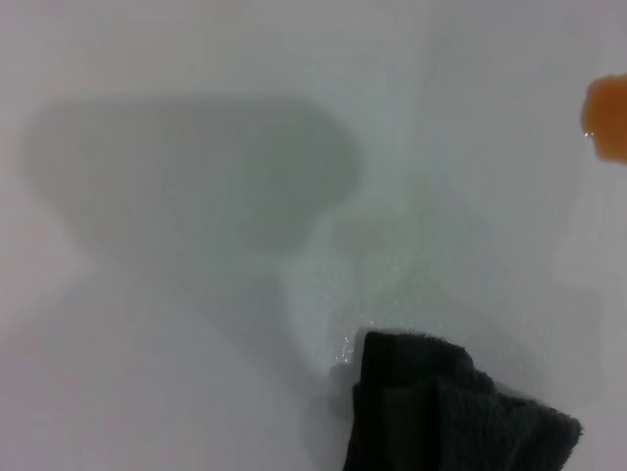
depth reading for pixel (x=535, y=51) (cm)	22.5
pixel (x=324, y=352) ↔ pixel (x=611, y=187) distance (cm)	12.5
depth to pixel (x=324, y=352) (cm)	21.4
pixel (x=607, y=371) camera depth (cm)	22.3
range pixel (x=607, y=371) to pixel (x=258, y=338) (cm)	13.0
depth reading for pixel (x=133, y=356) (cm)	20.6
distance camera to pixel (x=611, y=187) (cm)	22.7
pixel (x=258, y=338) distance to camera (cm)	21.1
